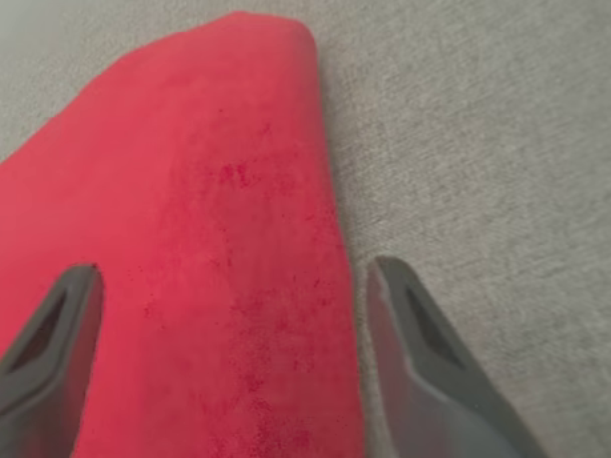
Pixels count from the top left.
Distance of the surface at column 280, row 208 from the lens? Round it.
14 cm
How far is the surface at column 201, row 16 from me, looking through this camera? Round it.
23 cm
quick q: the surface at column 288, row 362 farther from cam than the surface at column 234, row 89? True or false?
False
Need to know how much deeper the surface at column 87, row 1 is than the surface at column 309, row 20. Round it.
12 cm
